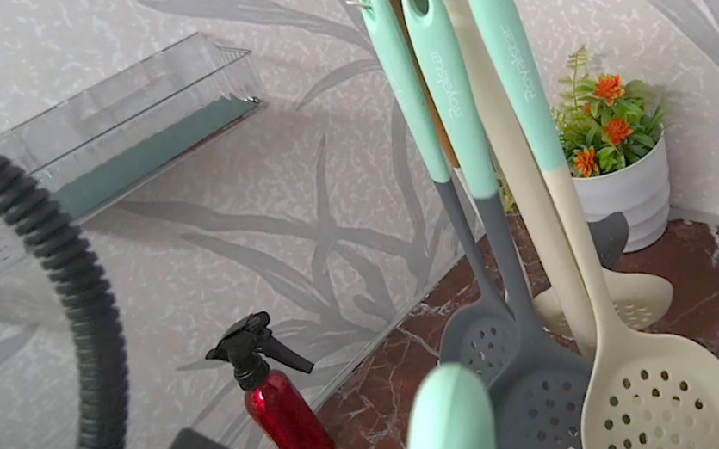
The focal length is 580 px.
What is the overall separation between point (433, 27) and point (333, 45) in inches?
19.46

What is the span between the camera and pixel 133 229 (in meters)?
0.66

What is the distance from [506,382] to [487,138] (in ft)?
0.51

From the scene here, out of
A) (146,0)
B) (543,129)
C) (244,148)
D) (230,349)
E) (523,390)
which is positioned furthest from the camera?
(244,148)

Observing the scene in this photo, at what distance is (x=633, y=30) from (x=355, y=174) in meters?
0.38

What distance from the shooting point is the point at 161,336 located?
0.69 metres

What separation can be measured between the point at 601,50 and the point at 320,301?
45.7cm

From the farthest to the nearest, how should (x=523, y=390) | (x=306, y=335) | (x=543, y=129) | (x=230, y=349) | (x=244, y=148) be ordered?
(x=306, y=335)
(x=244, y=148)
(x=230, y=349)
(x=523, y=390)
(x=543, y=129)

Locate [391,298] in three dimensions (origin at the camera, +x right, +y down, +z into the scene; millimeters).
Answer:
(50, 96, 842)

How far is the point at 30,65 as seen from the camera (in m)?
0.58

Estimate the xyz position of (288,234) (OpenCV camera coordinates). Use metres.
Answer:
(-0.084, 0.009, 0.744)

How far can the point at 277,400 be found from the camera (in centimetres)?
60.1

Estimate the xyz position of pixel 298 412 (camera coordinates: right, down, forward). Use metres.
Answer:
(-0.056, 0.173, 0.614)

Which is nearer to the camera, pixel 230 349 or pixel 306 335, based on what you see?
pixel 230 349

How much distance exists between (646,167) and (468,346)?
28.3 centimetres

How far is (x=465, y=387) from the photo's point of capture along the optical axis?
7.0cm

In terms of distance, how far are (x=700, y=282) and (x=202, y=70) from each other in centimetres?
56.1

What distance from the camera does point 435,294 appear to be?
0.76m

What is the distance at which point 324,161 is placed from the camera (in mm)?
751

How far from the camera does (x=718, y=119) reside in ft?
1.85

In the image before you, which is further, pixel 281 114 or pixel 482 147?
pixel 281 114

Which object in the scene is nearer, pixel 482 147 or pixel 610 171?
pixel 482 147

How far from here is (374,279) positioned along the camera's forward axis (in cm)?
82.1
